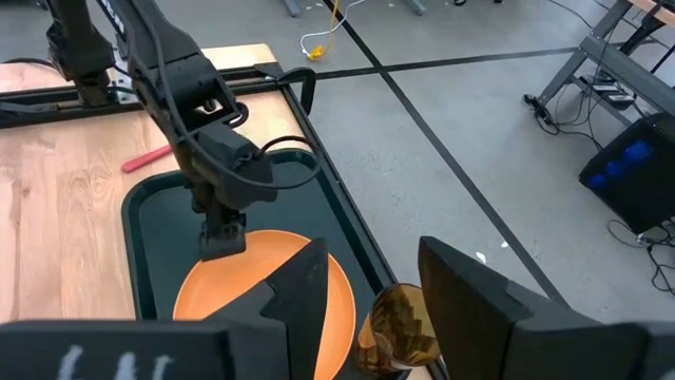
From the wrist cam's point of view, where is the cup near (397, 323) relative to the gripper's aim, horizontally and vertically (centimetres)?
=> Just 6.8 cm right and 27.5 cm down.
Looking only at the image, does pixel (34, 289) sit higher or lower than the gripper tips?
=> Pixel (34, 289) is lower in the image.
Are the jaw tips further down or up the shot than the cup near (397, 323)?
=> In the shot, the jaw tips appear further up.
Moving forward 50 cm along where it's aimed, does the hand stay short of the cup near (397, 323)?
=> no
